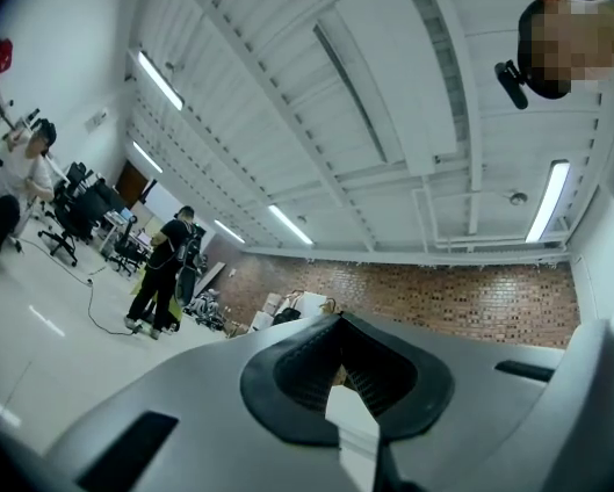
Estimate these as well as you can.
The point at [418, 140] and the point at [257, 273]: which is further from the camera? the point at [257, 273]
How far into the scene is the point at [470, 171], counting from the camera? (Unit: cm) 126 centimeters
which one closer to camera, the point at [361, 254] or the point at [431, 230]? the point at [431, 230]
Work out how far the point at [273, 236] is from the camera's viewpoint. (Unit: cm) 553 centimeters
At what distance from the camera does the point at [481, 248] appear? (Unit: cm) 198 centimeters
